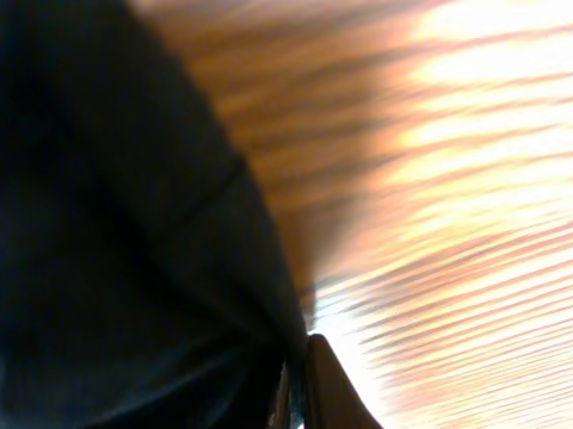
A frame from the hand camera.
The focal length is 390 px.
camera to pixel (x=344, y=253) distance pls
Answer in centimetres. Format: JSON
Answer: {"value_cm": 9.5}
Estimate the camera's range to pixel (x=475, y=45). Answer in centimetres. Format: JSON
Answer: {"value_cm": 7.8}
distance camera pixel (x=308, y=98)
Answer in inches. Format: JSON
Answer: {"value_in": 3.1}
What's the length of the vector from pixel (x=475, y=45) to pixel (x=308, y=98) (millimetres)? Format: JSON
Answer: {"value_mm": 36}
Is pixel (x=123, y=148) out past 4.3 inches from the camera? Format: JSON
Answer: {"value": false}
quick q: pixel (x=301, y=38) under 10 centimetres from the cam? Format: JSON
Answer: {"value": true}
